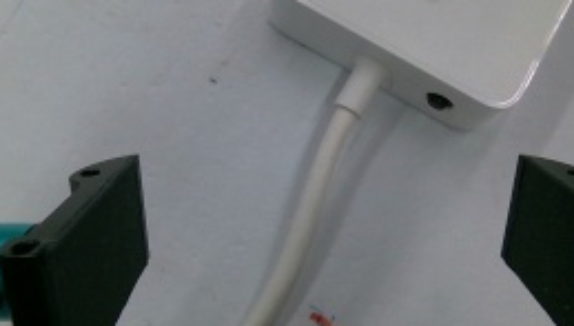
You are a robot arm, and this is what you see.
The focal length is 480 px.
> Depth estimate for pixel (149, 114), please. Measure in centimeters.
17.1 centimeters from the camera.
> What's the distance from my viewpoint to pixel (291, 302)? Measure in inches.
Pixel (291, 302) sits about 6.4 inches away.
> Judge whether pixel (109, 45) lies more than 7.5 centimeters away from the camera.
yes
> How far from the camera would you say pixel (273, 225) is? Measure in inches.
Pixel (273, 225) sits about 6.5 inches away.
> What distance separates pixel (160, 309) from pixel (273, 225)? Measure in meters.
Looks like 0.048 meters.
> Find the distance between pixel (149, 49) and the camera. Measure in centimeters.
17.4 centimeters from the camera.
